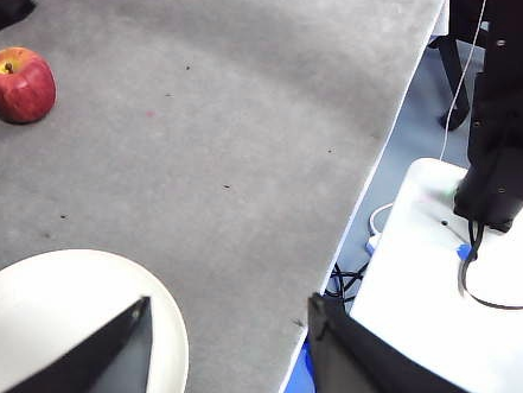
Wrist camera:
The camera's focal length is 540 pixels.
* **the plate at (33, 310) left-right offset:** 16.9 cm to the left
